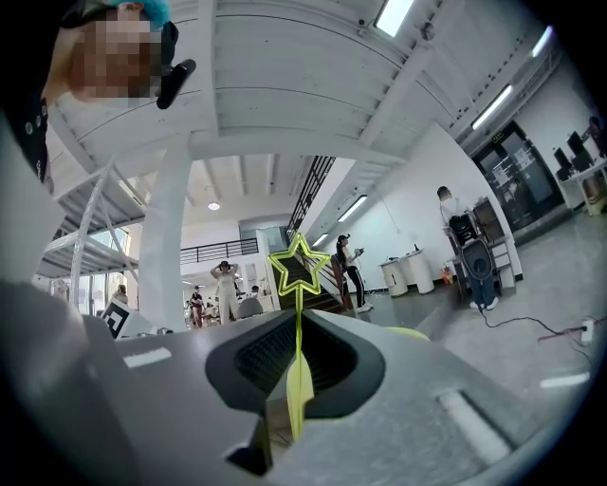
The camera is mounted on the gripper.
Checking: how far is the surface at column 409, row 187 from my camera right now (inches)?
91.8
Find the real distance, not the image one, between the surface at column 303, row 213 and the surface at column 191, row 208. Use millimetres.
6358
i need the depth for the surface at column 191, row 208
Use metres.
6.505
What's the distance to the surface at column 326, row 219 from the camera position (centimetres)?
438.7
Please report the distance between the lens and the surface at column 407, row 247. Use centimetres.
259.8
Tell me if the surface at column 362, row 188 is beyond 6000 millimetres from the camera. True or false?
false
